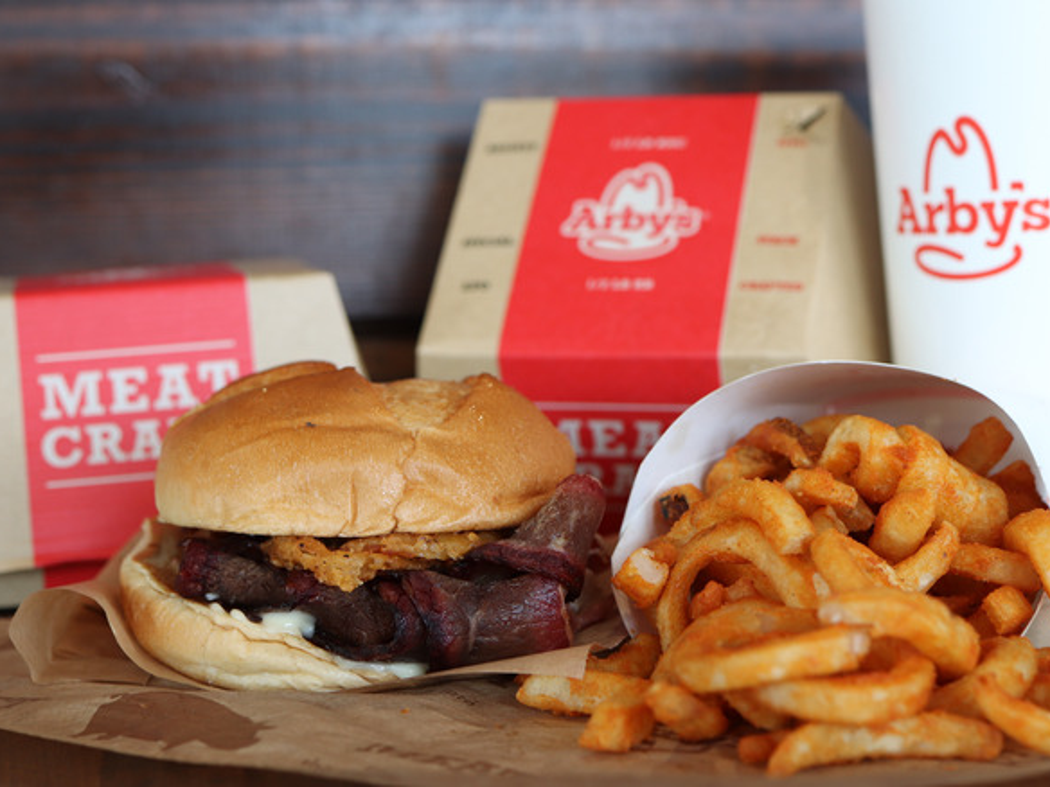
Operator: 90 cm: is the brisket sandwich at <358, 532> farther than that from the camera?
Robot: no
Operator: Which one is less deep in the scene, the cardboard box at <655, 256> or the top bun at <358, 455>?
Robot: Pretty sure it's the top bun.
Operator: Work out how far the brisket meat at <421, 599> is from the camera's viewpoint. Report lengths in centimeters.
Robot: It's about 44.6 cm away.
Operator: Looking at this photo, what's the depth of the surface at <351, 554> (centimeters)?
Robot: About 45.4 cm.
